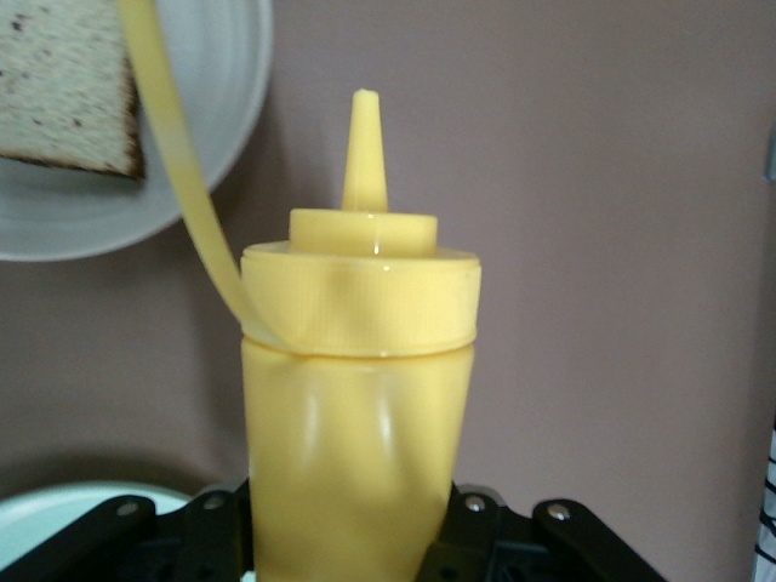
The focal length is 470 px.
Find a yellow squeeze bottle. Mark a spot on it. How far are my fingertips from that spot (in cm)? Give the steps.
Where the fingertips would meet: pixel (360, 463), depth ~ 16.4 cm
Yellow squeeze bottle: pixel (357, 400), depth ~ 8.9 cm
Forward = object depth - fingertip depth = 8.9 - 16.4 = -7.5 cm
Right of the fingertips ~ 0.4 cm
Down from the fingertips ~ -3.9 cm
Total distance = sqrt(forward**2 + right**2 + down**2) = sqrt((-7.5)**2 + 0.4**2 + (-3.9)**2) = 8.5 cm
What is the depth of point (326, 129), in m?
0.241
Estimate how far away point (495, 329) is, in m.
0.296
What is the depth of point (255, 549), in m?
0.092
